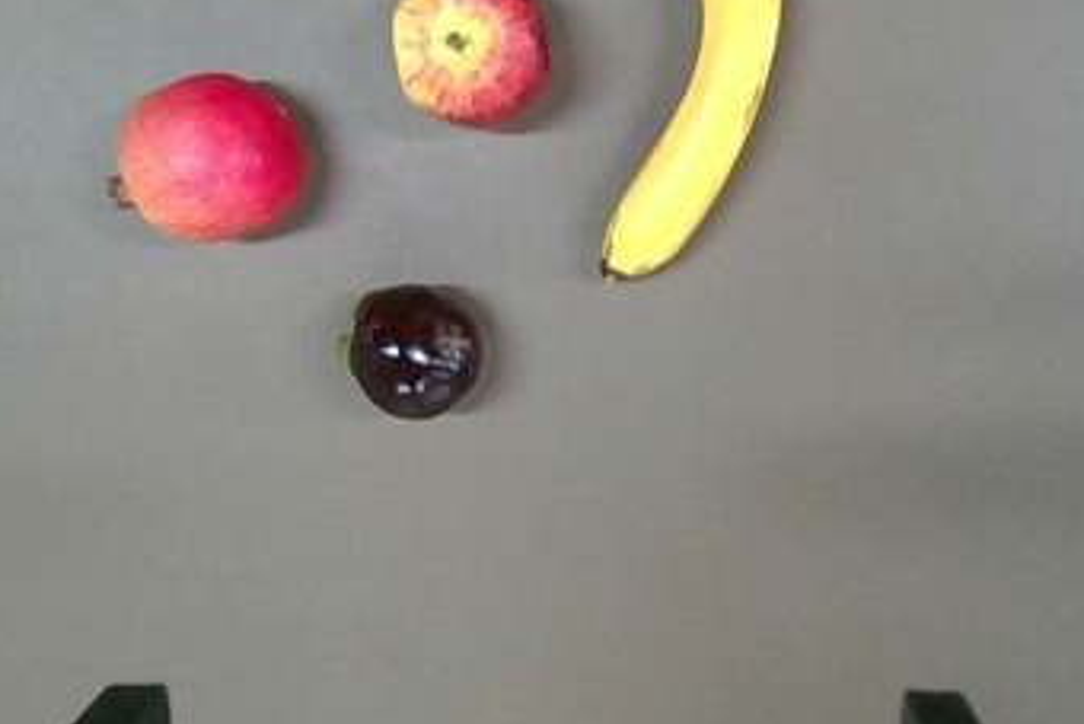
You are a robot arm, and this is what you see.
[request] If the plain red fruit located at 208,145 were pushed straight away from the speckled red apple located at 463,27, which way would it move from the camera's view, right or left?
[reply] Left
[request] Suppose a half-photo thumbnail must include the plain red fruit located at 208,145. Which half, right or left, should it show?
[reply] Left
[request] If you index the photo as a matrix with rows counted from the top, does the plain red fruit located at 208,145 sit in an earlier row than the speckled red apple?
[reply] No
